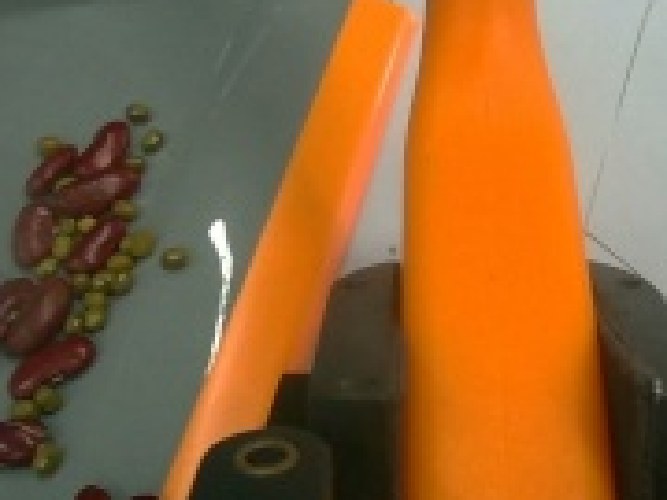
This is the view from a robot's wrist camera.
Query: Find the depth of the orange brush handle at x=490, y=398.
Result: 8.3 centimeters
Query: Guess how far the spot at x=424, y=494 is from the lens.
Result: 7.9 centimeters
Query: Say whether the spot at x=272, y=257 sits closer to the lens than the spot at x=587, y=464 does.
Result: no
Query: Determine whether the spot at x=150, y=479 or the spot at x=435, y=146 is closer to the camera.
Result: the spot at x=435, y=146
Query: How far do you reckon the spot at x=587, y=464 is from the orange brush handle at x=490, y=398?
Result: 1.2 centimeters
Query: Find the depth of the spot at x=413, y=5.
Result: 20.6 centimeters
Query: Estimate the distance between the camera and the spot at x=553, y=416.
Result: 8.1 centimeters
